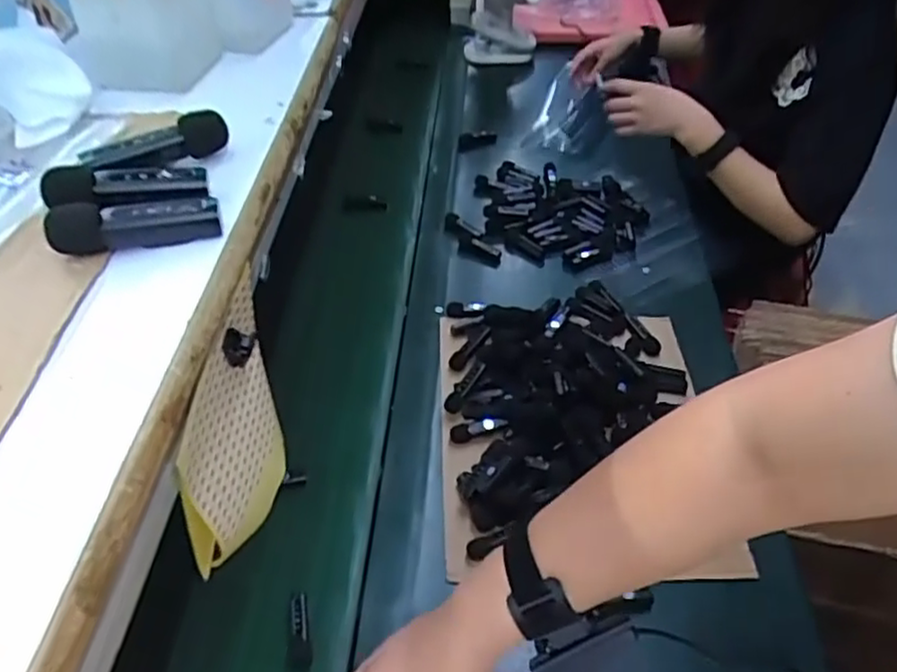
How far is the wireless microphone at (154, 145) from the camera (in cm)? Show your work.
Opposite edges: (81, 164), (222, 117)
Actual size across the line of sight ≈ 6.7 cm
Size in the image = sqrt((222 - 81)^2 + (164 - 117)^2) = 149 px
Focal length ≈ 700 px
Depth = focal length * actual size / size in the image = 700 * 6.7 / 149 = 31.5 cm
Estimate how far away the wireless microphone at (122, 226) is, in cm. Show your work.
Opposite edges: (44, 230), (221, 223)
Actual size across the line of sight ≈ 7.0 cm
Size in the image = sqrt((221 - 44)^2 + (230 - 223)^2) = 177 px
Depth = focal length * actual size / size in the image = 700 * 7.0 / 177 = 27.7 cm
